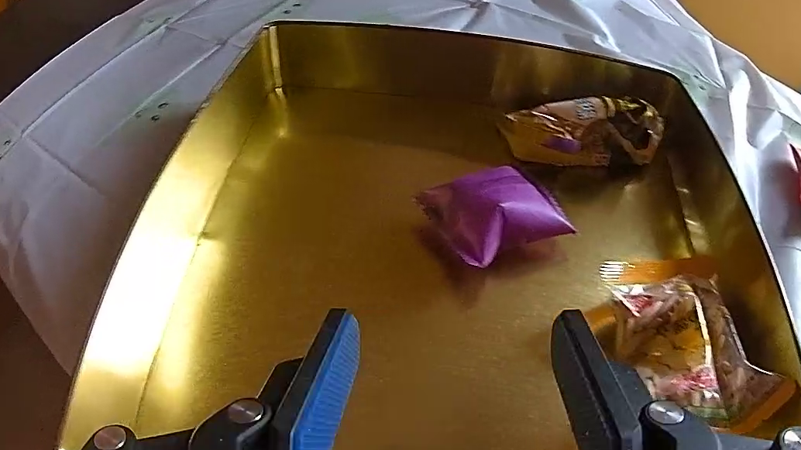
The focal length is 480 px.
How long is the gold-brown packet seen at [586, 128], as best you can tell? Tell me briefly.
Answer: close to 9.7 cm
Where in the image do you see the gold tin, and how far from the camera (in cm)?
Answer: [280, 241], 22.4 cm
